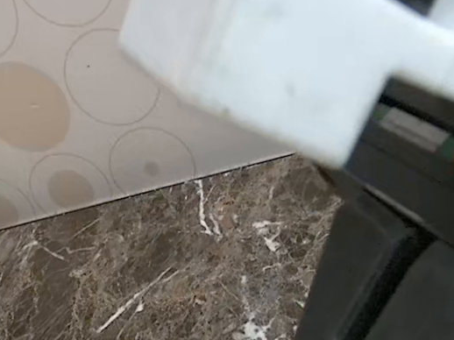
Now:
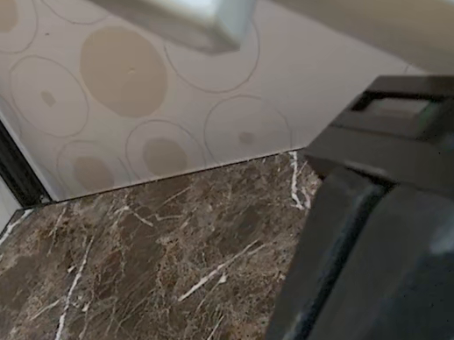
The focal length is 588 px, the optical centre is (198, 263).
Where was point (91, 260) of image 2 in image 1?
[1, 298]
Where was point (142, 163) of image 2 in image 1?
[47, 196]
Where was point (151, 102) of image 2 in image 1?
[54, 136]
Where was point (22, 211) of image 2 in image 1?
out of view
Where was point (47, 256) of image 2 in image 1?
out of view
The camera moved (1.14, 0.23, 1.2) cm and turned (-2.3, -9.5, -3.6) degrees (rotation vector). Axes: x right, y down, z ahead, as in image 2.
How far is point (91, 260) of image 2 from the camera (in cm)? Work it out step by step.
Match in image 1: (1, 298)
Lens distortion: small
With the camera's turn undone = (1, 298) rotated by (2.3, 9.5, 3.6) degrees = (104, 264)
Parallax in x = 104 − 91 = 13 px
Pixels from centre = 104 − 198 = -94 px
Depth = (focal length × move right − pixels from centre × move ahead) ÷ parallax = (588 × 1.14 − (-94) × 1.2) ÷ 13 = (670.32 − (-112.8)) ÷ 13 = 783.12 ÷ 13 = 60.2 cm
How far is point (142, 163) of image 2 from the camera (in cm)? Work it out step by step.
Match in image 1: (47, 196)
Lens distortion: small, but non-square pixels can throw off triangulation
Depth by eye ≈ 74.9 cm
